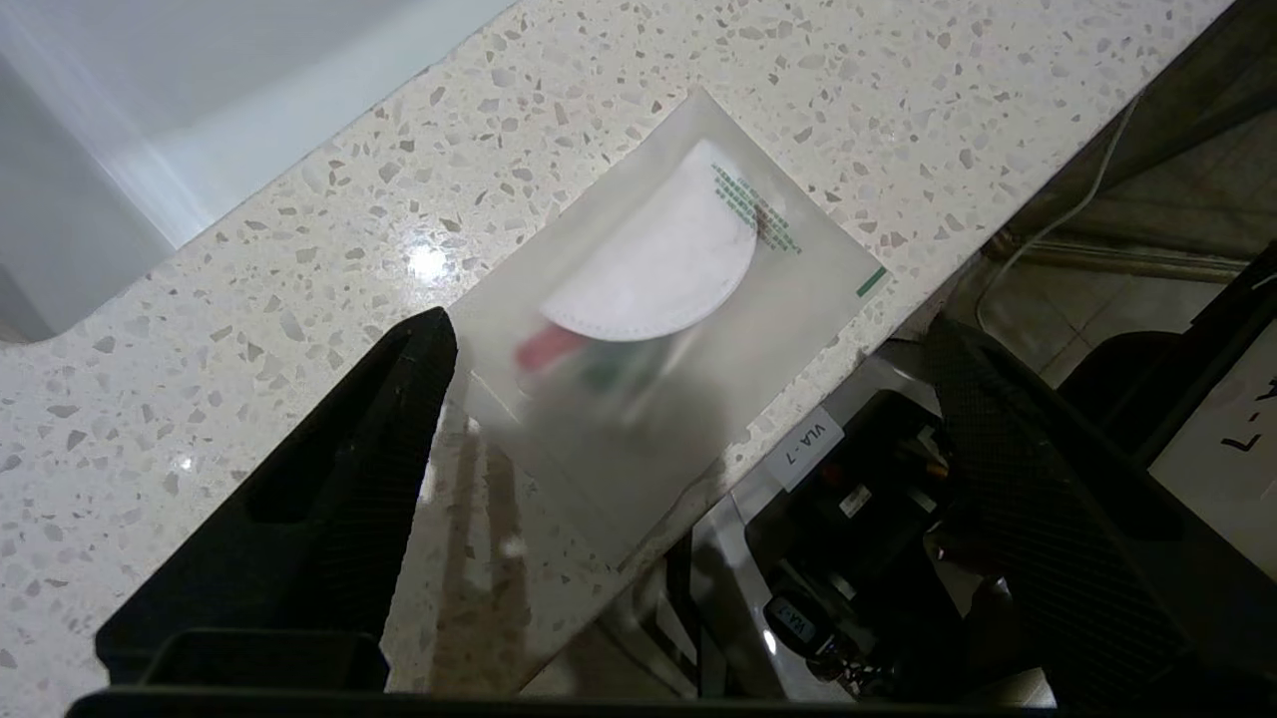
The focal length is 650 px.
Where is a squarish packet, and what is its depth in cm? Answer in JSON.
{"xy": [659, 299], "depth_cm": 15.9}
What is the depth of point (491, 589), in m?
0.146
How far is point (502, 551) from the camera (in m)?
0.148
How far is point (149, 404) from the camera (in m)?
0.145
